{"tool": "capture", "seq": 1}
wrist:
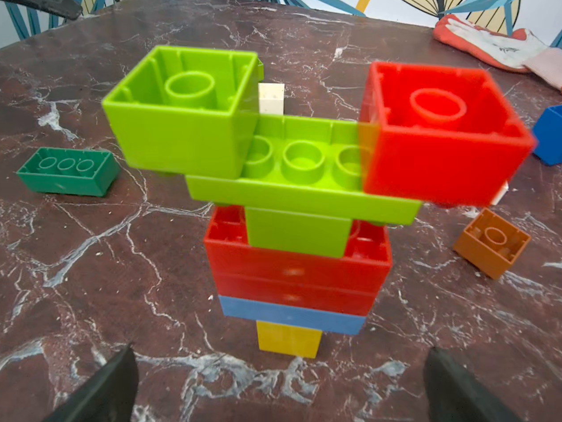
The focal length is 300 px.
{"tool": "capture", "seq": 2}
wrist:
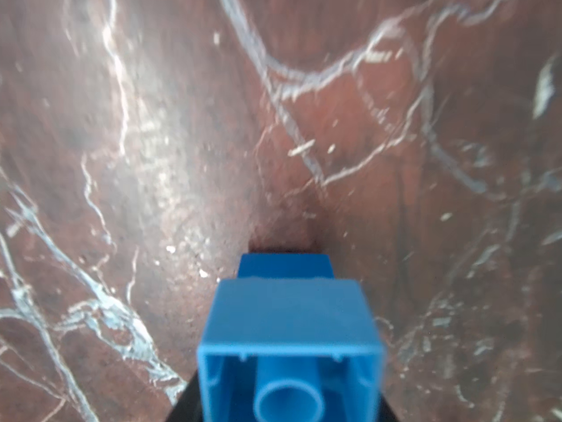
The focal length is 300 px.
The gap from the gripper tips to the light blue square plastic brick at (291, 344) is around two inches.
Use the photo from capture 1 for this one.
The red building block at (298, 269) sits one inch from the gripper's fingertips.
